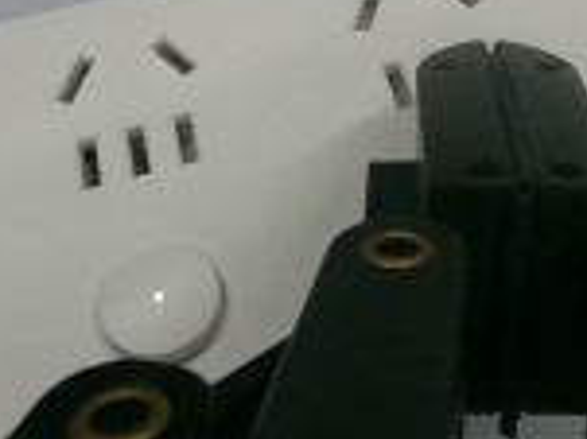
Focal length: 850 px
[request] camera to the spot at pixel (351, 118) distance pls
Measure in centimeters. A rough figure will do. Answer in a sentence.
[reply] The spot at pixel (351, 118) lies at roughly 11 centimeters from the camera.
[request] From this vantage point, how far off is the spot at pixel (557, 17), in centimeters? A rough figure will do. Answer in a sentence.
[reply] Seen from the camera, the spot at pixel (557, 17) lies at a depth of 12 centimeters.
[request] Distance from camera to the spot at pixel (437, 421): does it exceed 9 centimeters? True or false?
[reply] False.
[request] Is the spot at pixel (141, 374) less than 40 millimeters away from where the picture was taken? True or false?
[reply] False.
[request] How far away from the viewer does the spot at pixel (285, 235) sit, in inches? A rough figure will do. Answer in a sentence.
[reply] The spot at pixel (285, 235) has a depth from the camera of 4 inches.
